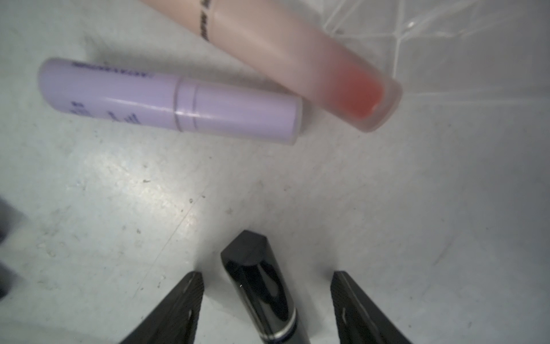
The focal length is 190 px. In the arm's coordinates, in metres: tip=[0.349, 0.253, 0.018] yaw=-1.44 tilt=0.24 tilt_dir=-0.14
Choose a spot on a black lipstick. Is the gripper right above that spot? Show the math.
Black lipstick: pixel (261, 286)
Where the gripper would land: (268, 281)
Offset right in the picture ≈ -0.004 m
Offset up in the picture ≈ 0.013 m (as if seen from straight overhead; perspective puts the point's pixel below the landing spot)
Picture right, in the arm's axes = (cos(yaw), sin(yaw)) = (cos(-1.44), sin(-1.44)) = (0.130, -0.991)
Picture up, in the arm's axes = (-sin(yaw), cos(yaw)) = (0.991, 0.130)
Move = offset right × picture right + offset up × picture up = -0.004 × (0.130, -0.991) + 0.013 × (0.991, 0.130) = (0.012, 0.006) m
New position = tip + move = (0.349, 0.253) + (0.012, 0.006) = (0.361, 0.259) m
Length of the move = √(0.012² + 0.006²) = 0.013 m
Lined up (within 0.02 m)? 0.013 < 0.02, so yes
